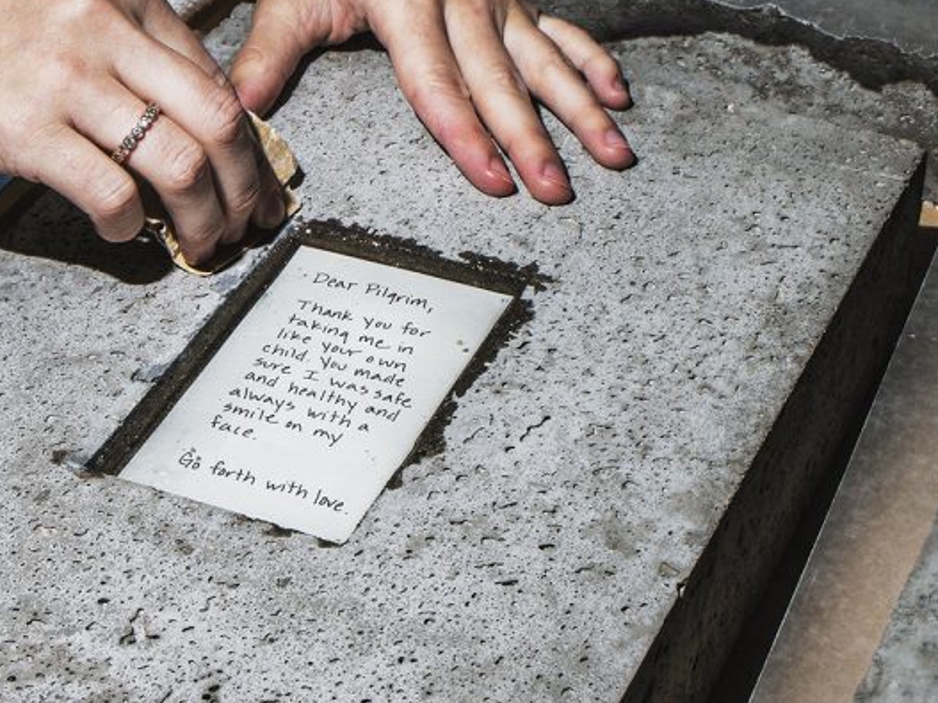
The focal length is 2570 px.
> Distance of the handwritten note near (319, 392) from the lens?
75.4cm
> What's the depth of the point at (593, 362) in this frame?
76.0cm
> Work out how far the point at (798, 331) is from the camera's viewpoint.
76.8cm
